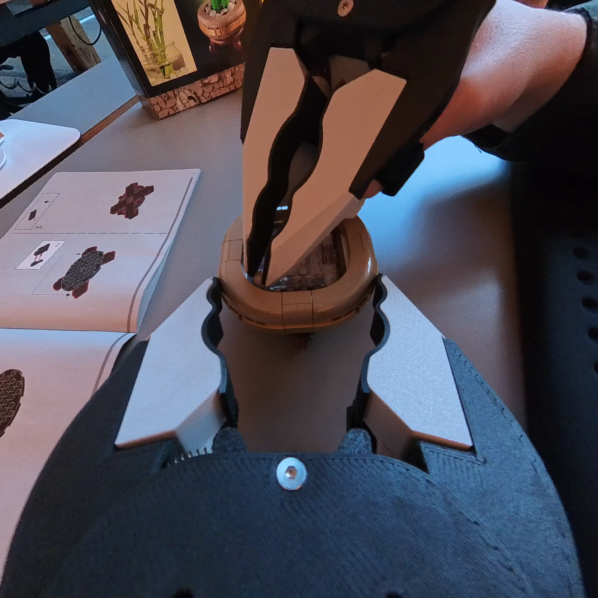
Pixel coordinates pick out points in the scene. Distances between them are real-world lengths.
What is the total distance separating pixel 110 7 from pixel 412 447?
0.452 m

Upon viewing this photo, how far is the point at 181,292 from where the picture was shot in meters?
0.205

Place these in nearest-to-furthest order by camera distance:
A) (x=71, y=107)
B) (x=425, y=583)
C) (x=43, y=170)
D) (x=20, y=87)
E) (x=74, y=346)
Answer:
(x=425, y=583)
(x=74, y=346)
(x=43, y=170)
(x=71, y=107)
(x=20, y=87)

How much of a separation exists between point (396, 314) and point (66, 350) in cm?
21.9

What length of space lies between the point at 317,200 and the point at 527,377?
0.553 ft

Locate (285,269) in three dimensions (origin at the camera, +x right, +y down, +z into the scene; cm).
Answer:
(-0.7, -1.5, 13.0)

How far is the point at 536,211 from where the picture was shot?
0.665 ft

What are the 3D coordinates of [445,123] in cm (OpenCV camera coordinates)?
(7.3, -8.8, 12.5)

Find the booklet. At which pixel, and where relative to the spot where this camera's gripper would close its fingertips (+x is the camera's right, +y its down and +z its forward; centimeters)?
(97, 246), offset (-18.6, -3.4, 7.9)

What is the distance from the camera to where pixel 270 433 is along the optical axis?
0.151 metres

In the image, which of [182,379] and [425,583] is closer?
[425,583]

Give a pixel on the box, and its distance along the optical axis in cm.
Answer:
[181,55], 31.6 cm

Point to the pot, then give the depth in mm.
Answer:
[296,304], 132 mm

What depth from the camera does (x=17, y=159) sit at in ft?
1.018

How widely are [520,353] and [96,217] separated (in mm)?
380

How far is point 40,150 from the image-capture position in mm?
318

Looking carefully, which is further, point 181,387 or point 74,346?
point 74,346

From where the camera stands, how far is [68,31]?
1941 millimetres

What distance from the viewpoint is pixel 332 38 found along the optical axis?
0.342ft

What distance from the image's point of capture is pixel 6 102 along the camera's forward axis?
4.445ft
